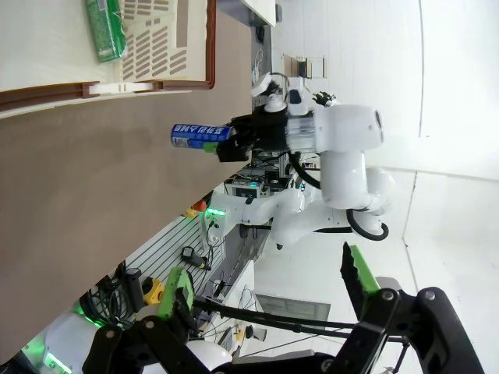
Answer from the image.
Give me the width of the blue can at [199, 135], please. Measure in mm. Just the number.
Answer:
51
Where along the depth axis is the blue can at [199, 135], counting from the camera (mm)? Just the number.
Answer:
560
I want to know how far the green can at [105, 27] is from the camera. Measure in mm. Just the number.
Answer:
352
